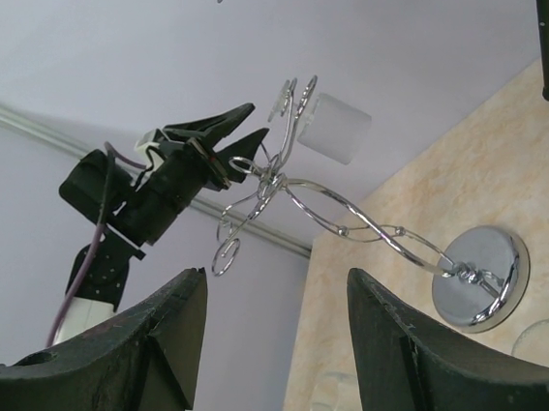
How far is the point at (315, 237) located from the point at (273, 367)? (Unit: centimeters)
36.0 centimeters

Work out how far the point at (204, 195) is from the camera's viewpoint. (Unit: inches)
43.1 inches

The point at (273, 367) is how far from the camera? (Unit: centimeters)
100.5 centimeters

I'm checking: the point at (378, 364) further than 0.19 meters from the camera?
No

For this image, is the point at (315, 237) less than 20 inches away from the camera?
No

